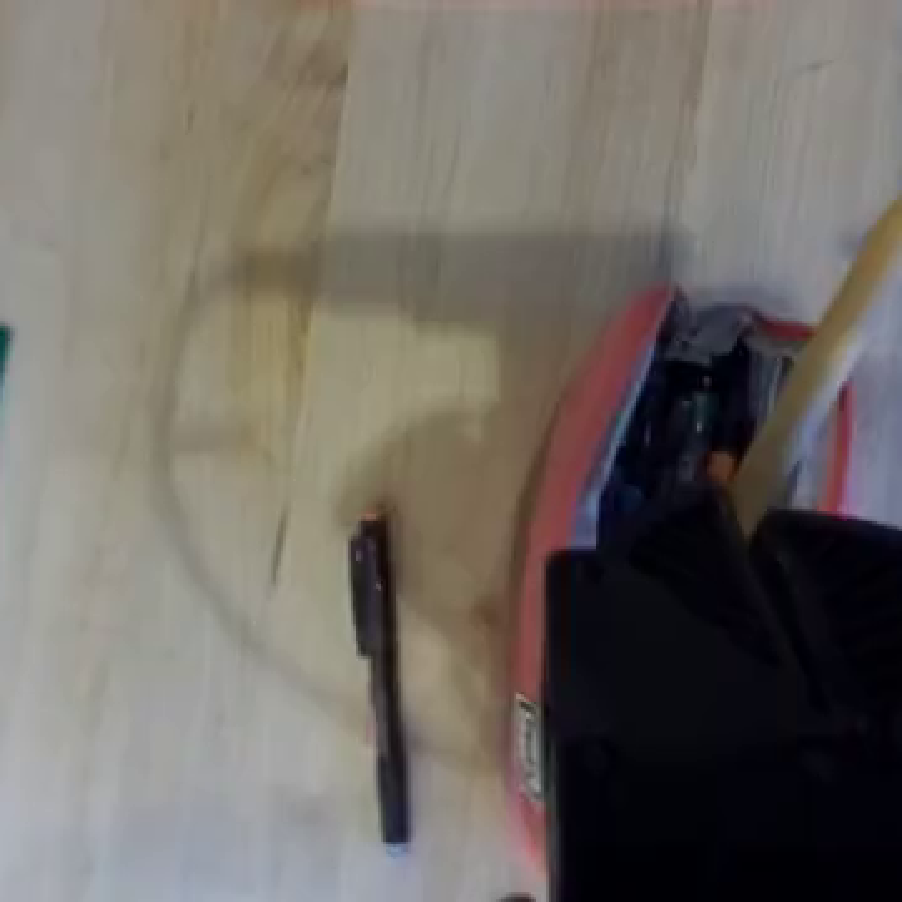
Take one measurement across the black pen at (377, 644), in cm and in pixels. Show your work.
Real size ≈ 13.1 cm
Opposite edges: (365, 518), (398, 852)
Size in pixels = √((398 - 365)² + (852 - 518)²) = 336 px
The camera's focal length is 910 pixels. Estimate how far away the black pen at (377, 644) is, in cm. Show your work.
Depth = focal length × real size / size in pixels = 910 × 13.1 / 336 = 35.5 cm
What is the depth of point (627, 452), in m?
0.33
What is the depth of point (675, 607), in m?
0.15
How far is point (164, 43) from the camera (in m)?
0.35
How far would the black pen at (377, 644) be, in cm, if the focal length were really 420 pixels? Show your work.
Depth = focal length × real size / size in pixels = 420 × 13.1 / 336 = 16.4 cm
